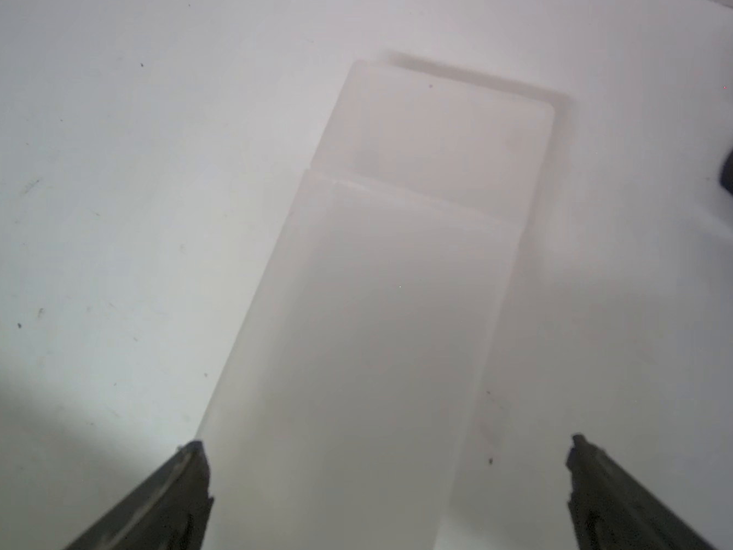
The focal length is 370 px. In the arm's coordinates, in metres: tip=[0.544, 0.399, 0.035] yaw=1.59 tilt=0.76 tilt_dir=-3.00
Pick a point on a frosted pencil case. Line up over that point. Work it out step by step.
Frosted pencil case: pixel (410, 269)
Where the gripper would land: (387, 450)
Error right in the picture ≈ 0.008 m
Error up in the picture ≈ 0.054 m
Picture right, in the arm's axes = (cos(yaw), sin(yaw)) = (cos(1.59), sin(1.59)) = (-0.019, 1.000)
Picture up, in the arm's axes = (-sin(yaw), cos(yaw)) = (-1.000, -0.019)
Move = error right × picture right + error up × picture up = 0.008 × (-0.019, 1.000) + 0.054 × (-1.000, -0.019) = (-0.054, 0.007) m
Goal = tip + move = (0.544, 0.399) + (-0.054, 0.007) = (0.490, 0.406) m
Length of the move = √((-0.054)² + 0.007²) = 0.054 m
Lined up to begin with (within 0.02 m)? 0.054 ≥ 0.02, so no
